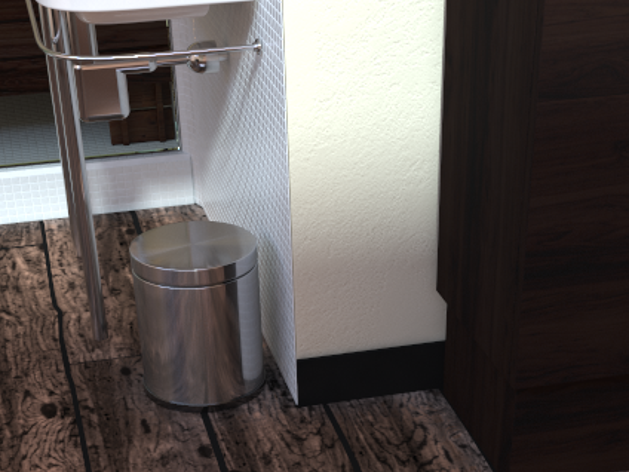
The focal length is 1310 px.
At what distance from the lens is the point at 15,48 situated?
2947 millimetres

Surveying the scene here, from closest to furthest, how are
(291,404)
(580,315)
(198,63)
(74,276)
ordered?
(580,315) < (291,404) < (198,63) < (74,276)

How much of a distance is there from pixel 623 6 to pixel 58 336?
1326 mm

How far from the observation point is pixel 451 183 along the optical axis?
208 centimetres

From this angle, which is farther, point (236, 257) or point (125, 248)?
point (125, 248)

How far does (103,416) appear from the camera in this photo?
7.43 feet

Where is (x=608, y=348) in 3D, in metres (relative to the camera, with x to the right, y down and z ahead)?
(0.43, 0.16, 1.92)

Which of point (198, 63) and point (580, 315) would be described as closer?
point (580, 315)

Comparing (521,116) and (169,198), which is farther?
(169,198)

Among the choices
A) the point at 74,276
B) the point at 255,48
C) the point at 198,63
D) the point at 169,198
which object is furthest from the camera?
the point at 169,198

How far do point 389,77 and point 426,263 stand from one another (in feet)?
1.10

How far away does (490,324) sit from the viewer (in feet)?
6.49

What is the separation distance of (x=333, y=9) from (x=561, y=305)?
55cm

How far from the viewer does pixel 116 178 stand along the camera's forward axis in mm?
3104

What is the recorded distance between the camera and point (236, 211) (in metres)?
2.65

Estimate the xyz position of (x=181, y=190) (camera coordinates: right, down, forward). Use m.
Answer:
(-0.32, -0.11, 3.16)

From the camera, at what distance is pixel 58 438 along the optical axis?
2.20 metres

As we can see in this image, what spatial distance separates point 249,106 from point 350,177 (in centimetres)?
31

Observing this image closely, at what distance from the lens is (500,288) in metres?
1.92

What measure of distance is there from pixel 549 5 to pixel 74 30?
1.02 meters

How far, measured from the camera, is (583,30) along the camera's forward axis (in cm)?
168

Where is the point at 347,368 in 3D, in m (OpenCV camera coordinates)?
(0.06, 0.23, 2.26)

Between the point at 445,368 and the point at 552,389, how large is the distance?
35 cm
